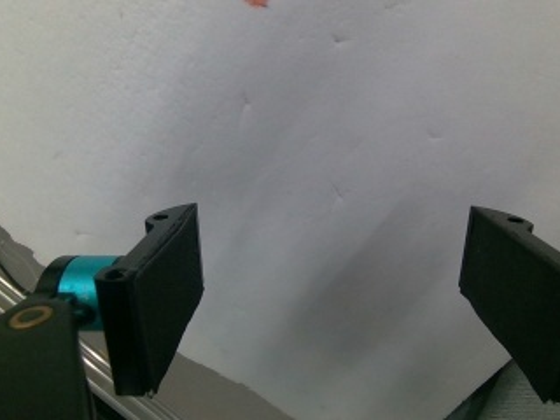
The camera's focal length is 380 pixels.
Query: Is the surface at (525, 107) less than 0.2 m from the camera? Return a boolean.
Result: true
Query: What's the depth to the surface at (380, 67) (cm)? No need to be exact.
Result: 12
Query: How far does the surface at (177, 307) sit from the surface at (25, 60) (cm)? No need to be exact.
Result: 12
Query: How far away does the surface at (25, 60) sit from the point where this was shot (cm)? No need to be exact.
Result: 14
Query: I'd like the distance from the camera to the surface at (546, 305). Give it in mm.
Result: 69
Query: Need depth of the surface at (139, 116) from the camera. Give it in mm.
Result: 139
